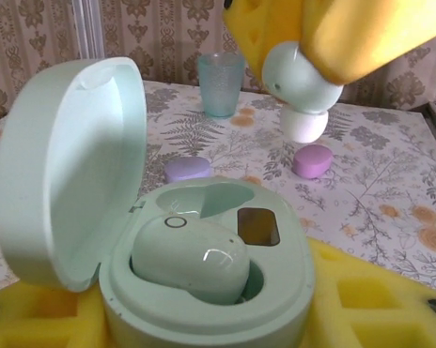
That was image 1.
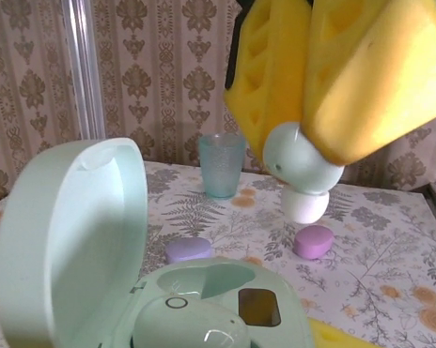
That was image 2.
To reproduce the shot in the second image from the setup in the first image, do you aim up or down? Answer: Up.
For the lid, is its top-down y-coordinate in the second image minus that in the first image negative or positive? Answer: Positive.
